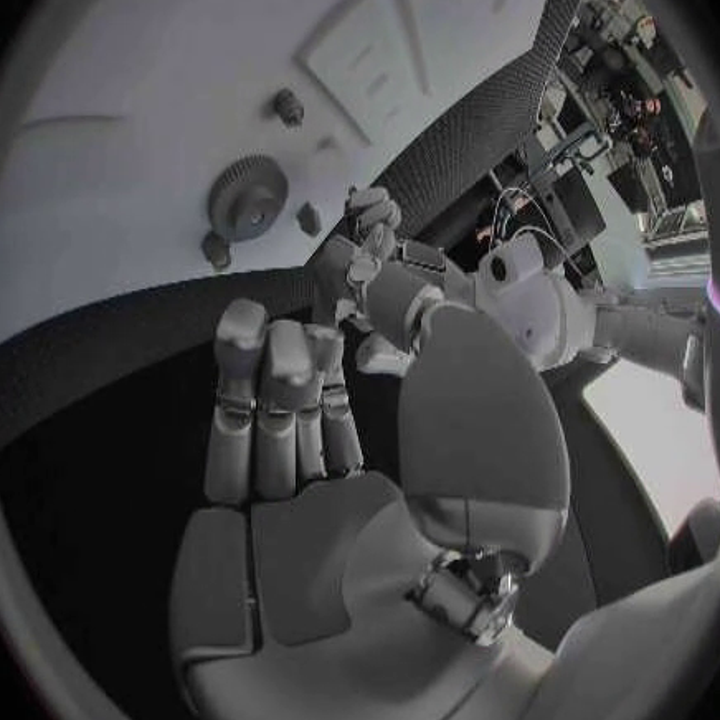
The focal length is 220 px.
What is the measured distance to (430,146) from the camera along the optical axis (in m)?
0.23

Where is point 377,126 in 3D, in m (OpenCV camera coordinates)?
(0.014, -0.154, 0.143)

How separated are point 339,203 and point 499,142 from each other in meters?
0.40

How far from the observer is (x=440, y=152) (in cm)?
25.5

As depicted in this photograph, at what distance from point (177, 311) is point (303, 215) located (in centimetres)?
15.0

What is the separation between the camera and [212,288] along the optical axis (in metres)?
0.20

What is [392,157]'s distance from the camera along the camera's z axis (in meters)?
0.21

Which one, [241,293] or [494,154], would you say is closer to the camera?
[241,293]

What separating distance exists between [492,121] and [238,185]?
38.1 cm

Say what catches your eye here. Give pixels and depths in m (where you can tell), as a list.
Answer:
- board (123,68)
- grey gear (245,197): 0.116 m

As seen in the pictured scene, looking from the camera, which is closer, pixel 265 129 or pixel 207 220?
pixel 265 129

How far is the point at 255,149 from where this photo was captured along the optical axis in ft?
0.35

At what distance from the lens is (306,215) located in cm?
18.9

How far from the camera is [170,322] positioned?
0.18 metres

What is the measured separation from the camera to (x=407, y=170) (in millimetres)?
257

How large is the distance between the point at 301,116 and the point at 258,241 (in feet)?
0.40

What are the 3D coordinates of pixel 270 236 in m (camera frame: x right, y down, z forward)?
(-0.090, -0.097, 0.198)

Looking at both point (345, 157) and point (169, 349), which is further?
point (169, 349)
